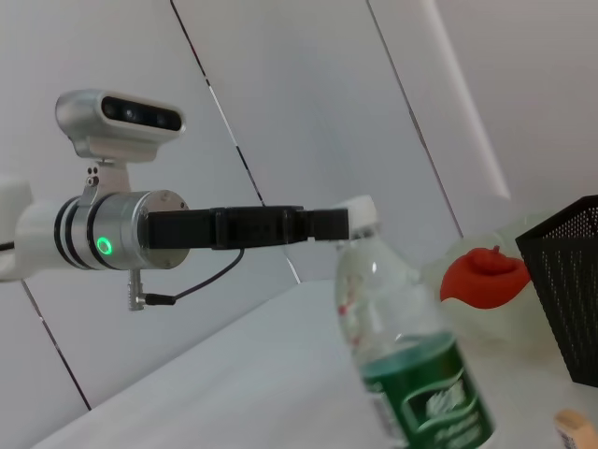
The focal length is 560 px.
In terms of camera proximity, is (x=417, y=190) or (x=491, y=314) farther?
(x=417, y=190)

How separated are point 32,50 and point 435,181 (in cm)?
61.5

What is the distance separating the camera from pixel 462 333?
0.496 metres

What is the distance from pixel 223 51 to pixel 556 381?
0.729m

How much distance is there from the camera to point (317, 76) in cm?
79.0

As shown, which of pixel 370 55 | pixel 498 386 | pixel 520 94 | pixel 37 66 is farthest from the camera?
pixel 37 66

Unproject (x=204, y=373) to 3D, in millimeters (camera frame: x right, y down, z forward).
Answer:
(-133, 195, 748)

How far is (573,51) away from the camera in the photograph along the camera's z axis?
1.730ft

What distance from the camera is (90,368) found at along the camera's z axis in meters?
0.854

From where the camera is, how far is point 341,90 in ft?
2.512

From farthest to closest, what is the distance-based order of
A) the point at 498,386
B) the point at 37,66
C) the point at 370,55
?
the point at 37,66, the point at 370,55, the point at 498,386

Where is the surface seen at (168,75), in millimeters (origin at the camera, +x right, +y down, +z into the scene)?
(-228, -251, 949)

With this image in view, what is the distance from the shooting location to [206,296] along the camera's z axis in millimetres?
951

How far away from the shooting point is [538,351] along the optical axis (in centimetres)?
43.6

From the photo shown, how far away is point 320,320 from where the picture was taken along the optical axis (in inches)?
29.74

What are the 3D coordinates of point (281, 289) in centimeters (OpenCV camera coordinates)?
(-4.3, 11.6, 102.3)

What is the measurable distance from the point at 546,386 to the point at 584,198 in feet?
0.433

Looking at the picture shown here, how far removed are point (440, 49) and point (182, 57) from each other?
0.496m

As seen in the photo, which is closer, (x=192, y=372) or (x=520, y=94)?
(x=520, y=94)

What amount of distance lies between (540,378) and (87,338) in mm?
672

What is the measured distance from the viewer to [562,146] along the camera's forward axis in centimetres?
57.2

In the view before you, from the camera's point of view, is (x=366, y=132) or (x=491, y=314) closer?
(x=491, y=314)

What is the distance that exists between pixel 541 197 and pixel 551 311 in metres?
0.264
